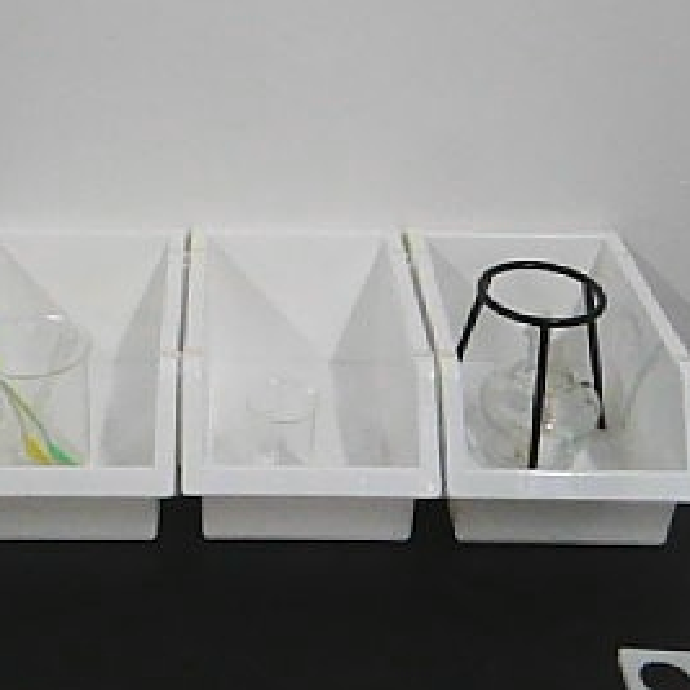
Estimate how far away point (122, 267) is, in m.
0.939
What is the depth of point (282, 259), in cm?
93.5
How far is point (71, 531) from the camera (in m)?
0.787
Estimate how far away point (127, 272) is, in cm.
94.1
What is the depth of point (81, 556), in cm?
79.0
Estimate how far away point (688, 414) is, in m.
0.769
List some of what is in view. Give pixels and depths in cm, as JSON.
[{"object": "clear glassware in right bin", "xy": [533, 404], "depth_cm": 85.8}, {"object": "small clear glass beaker", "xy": [280, 407], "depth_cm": 90.4}, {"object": "black wire tripod stand", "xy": [481, 301], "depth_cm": 92.7}, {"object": "yellow green stirring stick", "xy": [40, 443], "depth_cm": 86.3}, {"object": "large clear glass beaker", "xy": [27, 368], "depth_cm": 95.8}]
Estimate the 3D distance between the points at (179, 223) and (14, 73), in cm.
16.2
